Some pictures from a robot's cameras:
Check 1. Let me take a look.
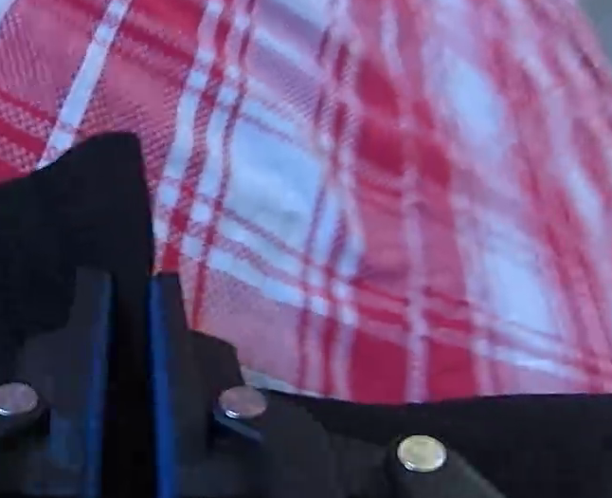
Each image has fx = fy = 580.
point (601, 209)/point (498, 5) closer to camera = point (601, 209)
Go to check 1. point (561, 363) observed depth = 28 centimetres
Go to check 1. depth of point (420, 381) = 23 centimetres
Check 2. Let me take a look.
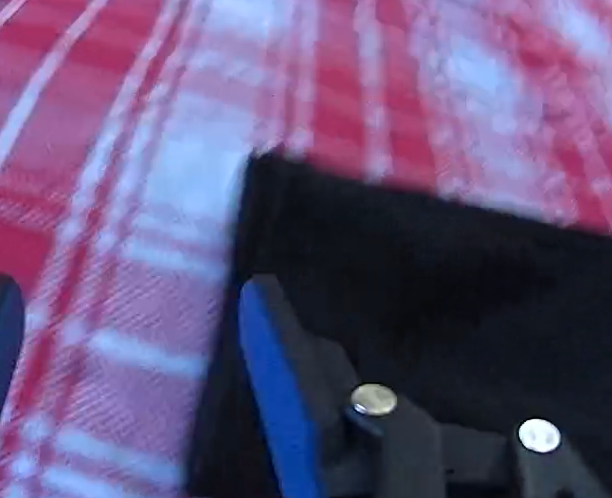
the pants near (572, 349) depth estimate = 23 centimetres
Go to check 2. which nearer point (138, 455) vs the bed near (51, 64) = point (138, 455)
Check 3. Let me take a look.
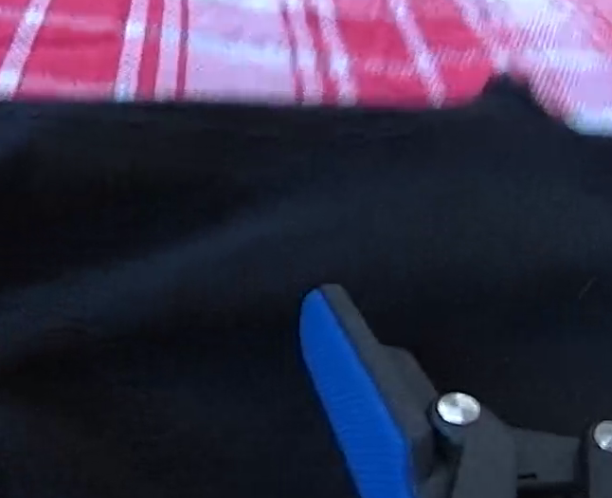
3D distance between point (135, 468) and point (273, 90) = 14 centimetres
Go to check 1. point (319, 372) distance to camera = 20 centimetres
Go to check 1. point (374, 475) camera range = 8 centimetres
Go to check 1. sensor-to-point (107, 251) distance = 13 centimetres
